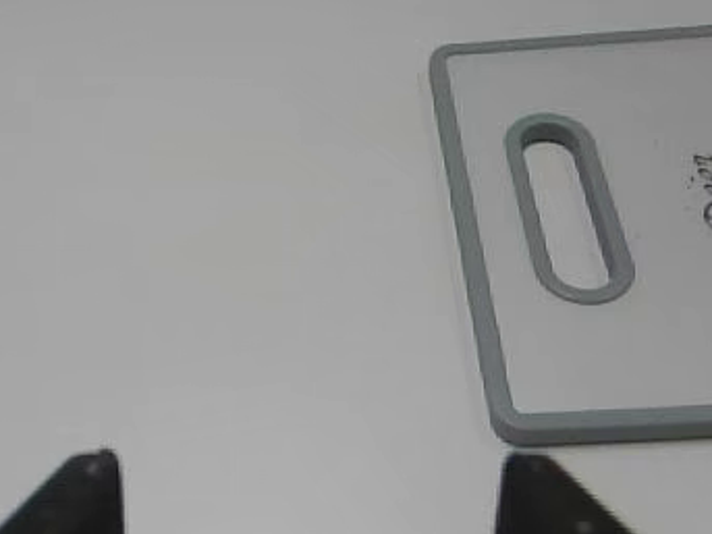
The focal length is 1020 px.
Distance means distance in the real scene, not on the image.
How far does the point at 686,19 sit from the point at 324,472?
0.31 metres

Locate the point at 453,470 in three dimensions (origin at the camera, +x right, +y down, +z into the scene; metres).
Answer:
(0.034, 0.072, 0.367)

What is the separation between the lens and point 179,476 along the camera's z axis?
365mm

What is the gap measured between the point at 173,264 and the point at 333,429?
0.343ft

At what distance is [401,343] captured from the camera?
40.1 centimetres

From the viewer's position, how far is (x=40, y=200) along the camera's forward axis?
452 millimetres

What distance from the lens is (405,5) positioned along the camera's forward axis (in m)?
0.54

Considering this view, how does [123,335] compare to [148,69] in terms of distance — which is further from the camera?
[148,69]

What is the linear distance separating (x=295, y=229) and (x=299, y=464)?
11.3cm

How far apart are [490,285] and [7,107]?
0.25 metres

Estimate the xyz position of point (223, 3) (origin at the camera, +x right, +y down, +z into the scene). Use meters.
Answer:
(-0.071, -0.142, 0.544)

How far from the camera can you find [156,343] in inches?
15.82

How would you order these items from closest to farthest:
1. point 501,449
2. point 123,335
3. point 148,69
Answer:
point 501,449, point 123,335, point 148,69

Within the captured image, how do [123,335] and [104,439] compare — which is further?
[123,335]

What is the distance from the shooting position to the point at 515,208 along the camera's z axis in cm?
44.0

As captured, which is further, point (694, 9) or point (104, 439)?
point (694, 9)

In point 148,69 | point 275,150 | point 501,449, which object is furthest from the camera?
point 148,69

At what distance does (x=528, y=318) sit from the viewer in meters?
0.40

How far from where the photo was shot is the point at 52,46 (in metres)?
0.52

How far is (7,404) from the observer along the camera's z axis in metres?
0.39

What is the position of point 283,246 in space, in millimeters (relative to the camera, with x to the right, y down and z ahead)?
(-31, -9, 434)

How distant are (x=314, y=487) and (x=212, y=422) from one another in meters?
0.05

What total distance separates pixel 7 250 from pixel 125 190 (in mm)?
59
